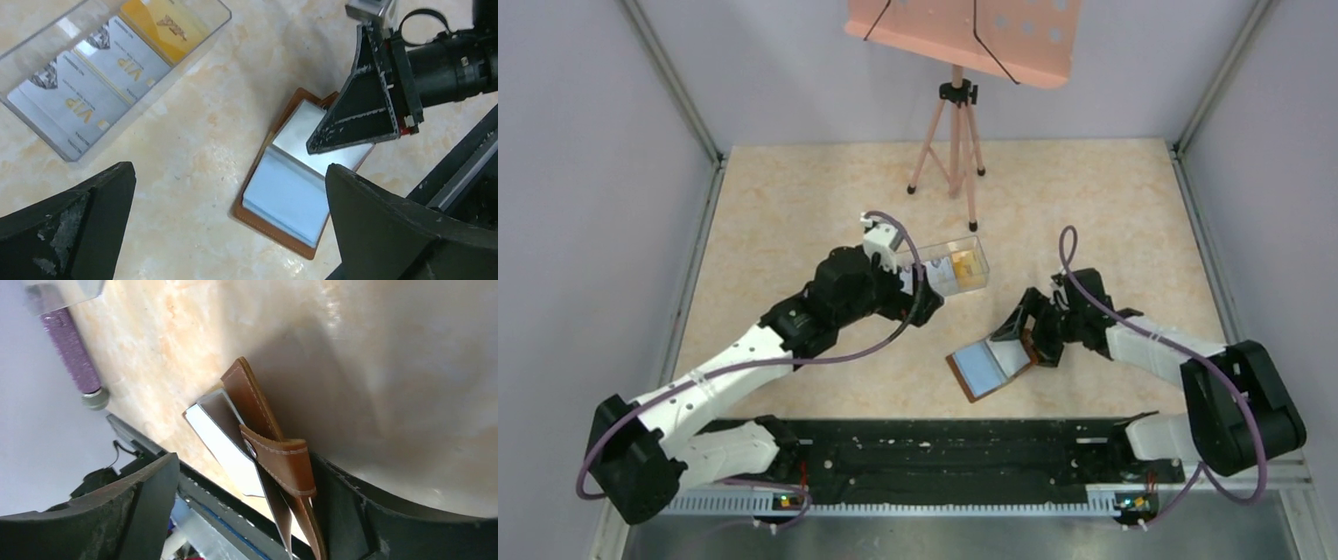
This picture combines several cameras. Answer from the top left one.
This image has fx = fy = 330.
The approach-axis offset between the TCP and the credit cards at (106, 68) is 7 inches.
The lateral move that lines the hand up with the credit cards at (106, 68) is 5 inches to the left.
